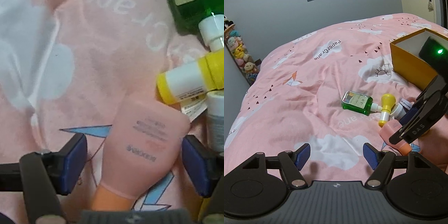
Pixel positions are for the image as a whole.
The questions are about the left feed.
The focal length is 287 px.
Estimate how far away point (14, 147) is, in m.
0.170
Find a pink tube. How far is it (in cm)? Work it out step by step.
Position in the image: (143, 143)
Edge pixels: (103, 145), (166, 173)
Size in the image = sqrt((166 - 103)**2 + (173 - 145)**2) = 69 px
Physical size ~ 3.5 cm
Depth = focal length * physical size / size in the image = 287 * 3.5 / 69 = 14.6 cm
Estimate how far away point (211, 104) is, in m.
0.157
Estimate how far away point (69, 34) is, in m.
0.204
